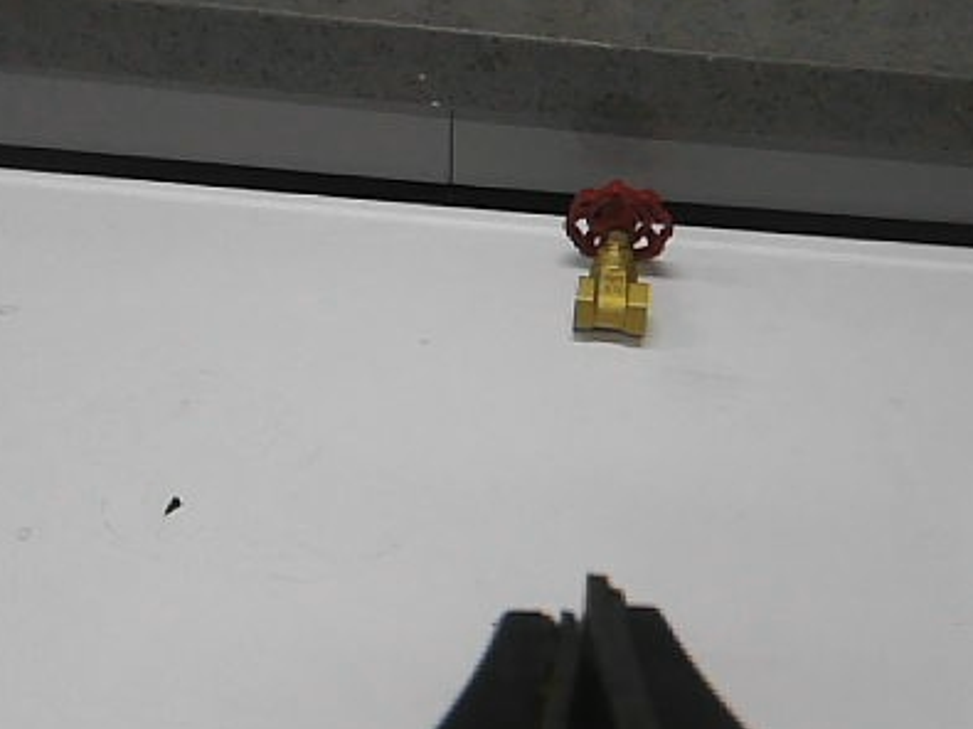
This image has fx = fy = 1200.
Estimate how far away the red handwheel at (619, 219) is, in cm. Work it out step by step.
Actual span ≈ 5.0 cm
Endpoints: (568, 214), (671, 224)
Span in the image = √((671 − 568)² + (224 − 214)²) = 103 px
Depth = focal length × actual span ÷ span in the image = 1200 × 5.0 ÷ 103 = 58.3 cm
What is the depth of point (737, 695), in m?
0.410
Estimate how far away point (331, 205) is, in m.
0.622
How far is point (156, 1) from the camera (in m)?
0.563
